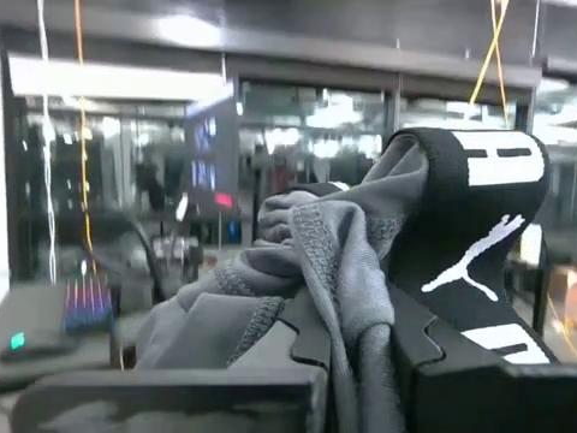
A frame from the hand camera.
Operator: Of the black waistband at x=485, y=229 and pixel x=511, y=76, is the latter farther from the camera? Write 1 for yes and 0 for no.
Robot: 1
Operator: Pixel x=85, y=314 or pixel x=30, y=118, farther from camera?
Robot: I'd go with pixel x=30, y=118.
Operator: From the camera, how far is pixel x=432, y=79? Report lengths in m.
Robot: Pixel x=432, y=79 sits about 3.27 meters away.
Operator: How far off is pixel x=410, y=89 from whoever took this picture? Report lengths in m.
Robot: Around 3.30 meters.
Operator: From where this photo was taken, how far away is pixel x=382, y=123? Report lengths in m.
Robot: Somewhere near 3.35 meters.
